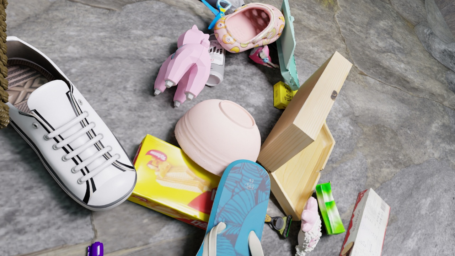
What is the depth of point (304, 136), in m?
0.583
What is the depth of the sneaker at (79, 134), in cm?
39.3
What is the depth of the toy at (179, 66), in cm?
56.6
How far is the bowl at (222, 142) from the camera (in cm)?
53.4
